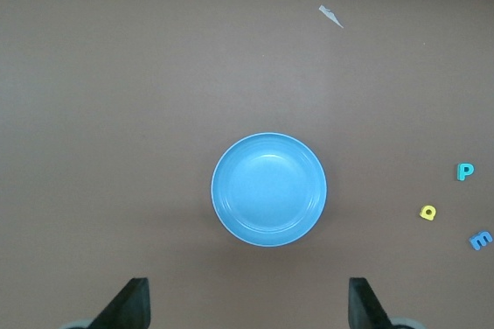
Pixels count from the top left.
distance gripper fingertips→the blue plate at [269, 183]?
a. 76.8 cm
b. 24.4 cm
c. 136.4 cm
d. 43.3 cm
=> d
